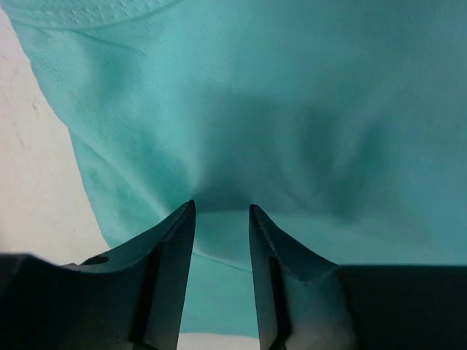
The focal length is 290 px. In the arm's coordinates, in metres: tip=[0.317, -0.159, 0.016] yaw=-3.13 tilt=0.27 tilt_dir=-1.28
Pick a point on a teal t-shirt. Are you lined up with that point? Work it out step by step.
Teal t-shirt: pixel (315, 111)
Going straight down, the gripper lands at: (222, 200)
Gap right in the picture ≈ 0.041 m
Gap up in the picture ≈ 0.054 m
Picture right, in the arm's axes = (cos(yaw), sin(yaw)) = (cos(-3.13), sin(-3.13)) = (-1.000, -0.012)
Picture up, in the arm's axes = (-sin(yaw), cos(yaw)) = (0.012, -1.000)
Move = gap right * picture right + gap up * picture up = 0.041 * (-1.000, -0.012) + 0.054 * (0.012, -1.000) = (-0.040, -0.054) m
Goal = tip + move = (0.317, -0.159) + (-0.040, -0.054) = (0.277, -0.213) m
Distance to move = sqrt((-0.040)^2 + (-0.054)^2) = 0.067 m
Lined up (within 0.02 m)? 0.067 >= 0.02, so no
